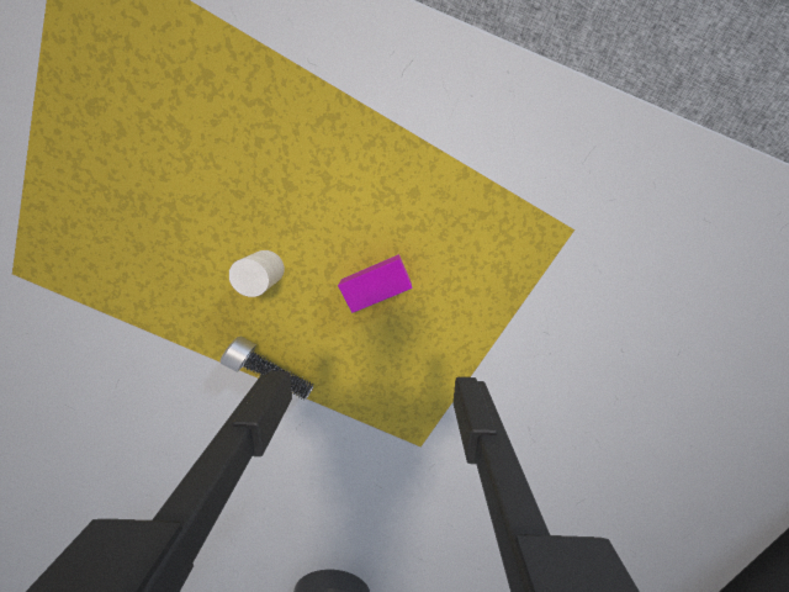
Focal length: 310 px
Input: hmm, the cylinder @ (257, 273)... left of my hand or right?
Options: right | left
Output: left
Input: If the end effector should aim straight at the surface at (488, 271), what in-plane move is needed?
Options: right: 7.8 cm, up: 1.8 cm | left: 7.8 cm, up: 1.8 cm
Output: right: 7.8 cm, up: 1.8 cm
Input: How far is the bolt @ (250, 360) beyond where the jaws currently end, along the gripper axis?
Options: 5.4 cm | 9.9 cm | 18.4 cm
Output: 9.9 cm
